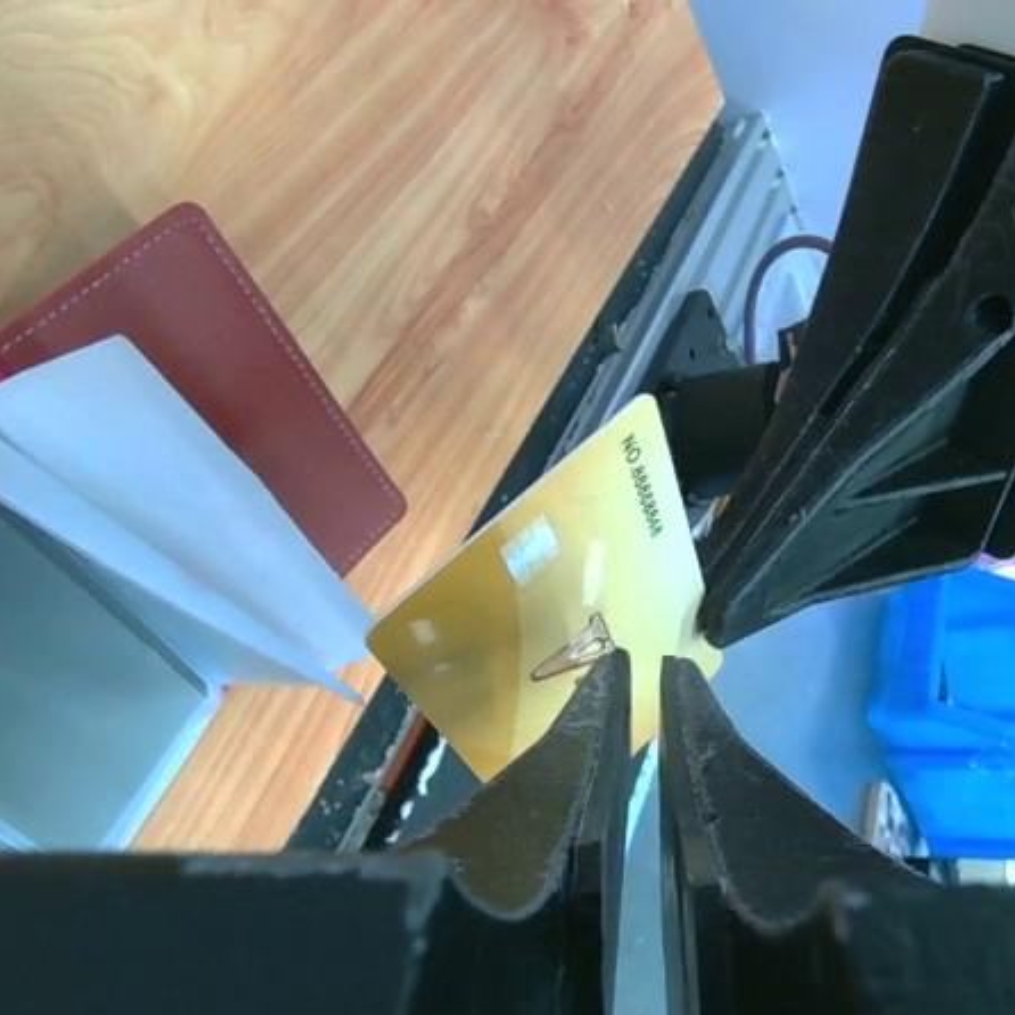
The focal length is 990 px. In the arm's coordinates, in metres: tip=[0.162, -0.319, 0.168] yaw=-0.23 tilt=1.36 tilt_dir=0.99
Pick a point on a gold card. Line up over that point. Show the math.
Gold card: pixel (572, 581)
Going straight down, the gripper lands at: (91, 716)
Error right in the image ≈ -0.009 m (measured parallel to the ground, though from here the point appears right of the landing spot)
Error up in the image ≈ 0.013 m
Image right, in the arm's axes = (cos(yaw), sin(yaw)) = (cos(-0.23), sin(-0.23)) = (0.974, -0.228)
Image up, in the arm's axes = (-sin(yaw), cos(yaw)) = (0.228, 0.974)
Move = error right · image right + error up · image up = -0.009 · (0.974, -0.228) + 0.013 · (0.228, 0.974) = (-0.006, 0.015) m
New position = tip + move = (0.162, -0.319) + (-0.006, 0.015) = (0.156, -0.304) m
Length of the move = √((-0.006)² + 0.015²) = 0.016 m
Already lined up (within 0.02 m)? 0.016 < 0.02, so yes
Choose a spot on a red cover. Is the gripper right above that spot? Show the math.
Red cover: pixel (169, 294)
Going straight down, the gripper lands at: (91, 716)
Error right in the image ≈ -0.010 m (measured parallel to the ground, though from here the point appears right of the landing spot)
Error up in the image ≈ 0.098 m
Image right, in the arm's axes = (cos(yaw), sin(yaw)) = (cos(-0.23), sin(-0.23)) = (0.974, -0.228)
Image up, in the arm's axes = (-sin(yaw), cos(yaw)) = (0.228, 0.974)
Move = error right · image right + error up · image up = -0.010 · (0.974, -0.228) + 0.098 · (0.228, 0.974) = (0.013, 0.098) m
New position = tip + move = (0.162, -0.319) + (0.013, 0.098) = (0.175, -0.221) m
Length of the move = √(0.013² + 0.098²) = 0.099 m
Lined up (within 0.02 m)? 0.099 ≥ 0.02, so no
